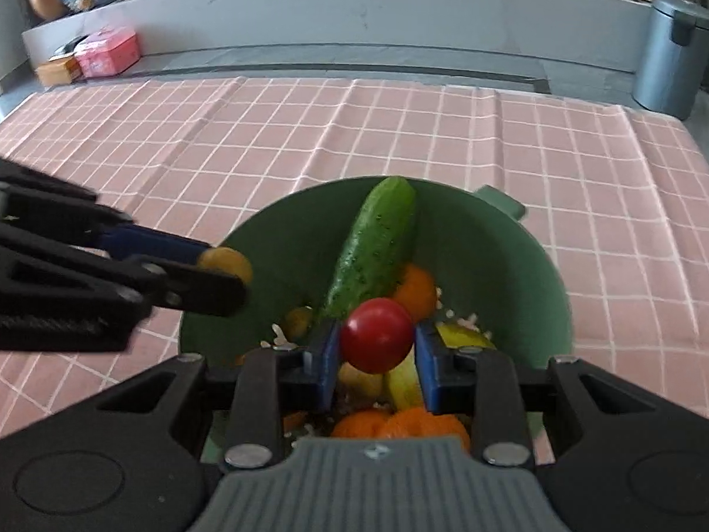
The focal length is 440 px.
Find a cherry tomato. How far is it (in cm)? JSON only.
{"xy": [377, 336], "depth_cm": 13.7}
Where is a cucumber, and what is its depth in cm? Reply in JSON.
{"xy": [380, 240], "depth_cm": 24.9}
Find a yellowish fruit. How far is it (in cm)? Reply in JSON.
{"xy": [224, 259], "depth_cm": 18.7}
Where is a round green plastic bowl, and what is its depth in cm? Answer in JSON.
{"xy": [491, 269], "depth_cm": 26.4}
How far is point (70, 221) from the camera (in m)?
0.149
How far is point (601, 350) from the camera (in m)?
0.267
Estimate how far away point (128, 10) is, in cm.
169.4
